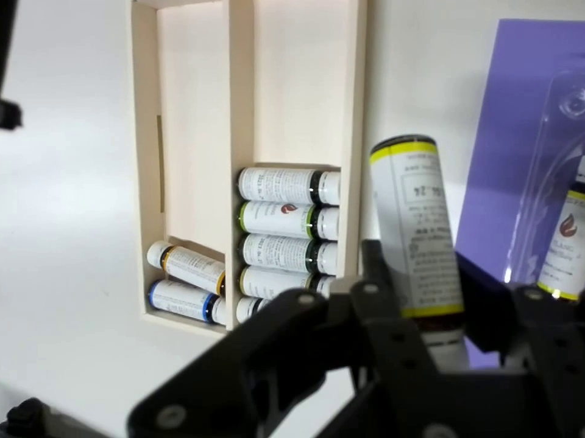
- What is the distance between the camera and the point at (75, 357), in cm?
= 48
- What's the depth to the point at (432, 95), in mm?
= 269
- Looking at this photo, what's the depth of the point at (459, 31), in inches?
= 10
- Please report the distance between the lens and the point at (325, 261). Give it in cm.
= 30
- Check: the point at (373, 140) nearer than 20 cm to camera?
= No
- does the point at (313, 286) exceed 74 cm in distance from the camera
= No
